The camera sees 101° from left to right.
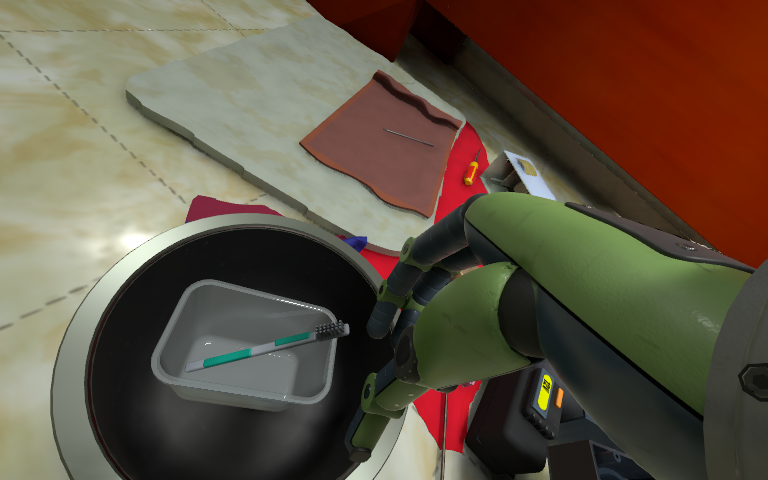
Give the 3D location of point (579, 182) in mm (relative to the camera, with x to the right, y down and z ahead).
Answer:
(745, -219, 1213)

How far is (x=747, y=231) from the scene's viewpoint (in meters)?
0.68

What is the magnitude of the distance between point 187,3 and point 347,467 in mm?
917

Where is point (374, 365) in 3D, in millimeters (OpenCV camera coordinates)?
(-9, 120, 303)

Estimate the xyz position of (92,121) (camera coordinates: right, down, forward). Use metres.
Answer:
(-0.383, -0.156, 0.418)

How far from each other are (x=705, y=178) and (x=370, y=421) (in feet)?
2.98

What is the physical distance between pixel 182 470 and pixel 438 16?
1.52 m

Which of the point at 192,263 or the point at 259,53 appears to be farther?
the point at 259,53

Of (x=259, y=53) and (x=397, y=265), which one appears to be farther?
(x=259, y=53)

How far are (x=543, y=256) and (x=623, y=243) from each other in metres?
0.01

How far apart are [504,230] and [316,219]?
41.6 cm

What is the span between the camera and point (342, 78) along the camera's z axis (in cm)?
79.5

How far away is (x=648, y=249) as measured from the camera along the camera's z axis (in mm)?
61

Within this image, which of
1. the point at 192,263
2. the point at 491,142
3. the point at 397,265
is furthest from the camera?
the point at 491,142

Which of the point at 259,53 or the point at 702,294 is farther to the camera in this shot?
the point at 259,53

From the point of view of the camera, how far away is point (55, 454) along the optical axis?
0.24 meters

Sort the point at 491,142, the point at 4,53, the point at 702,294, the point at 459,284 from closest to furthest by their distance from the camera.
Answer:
the point at 702,294
the point at 459,284
the point at 4,53
the point at 491,142

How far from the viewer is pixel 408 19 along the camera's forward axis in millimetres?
941

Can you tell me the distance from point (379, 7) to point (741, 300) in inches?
44.70

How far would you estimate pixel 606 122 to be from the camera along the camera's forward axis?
0.75 m

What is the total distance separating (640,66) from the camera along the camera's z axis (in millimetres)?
679

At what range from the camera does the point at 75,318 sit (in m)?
0.19

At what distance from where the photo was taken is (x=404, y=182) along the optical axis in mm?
636
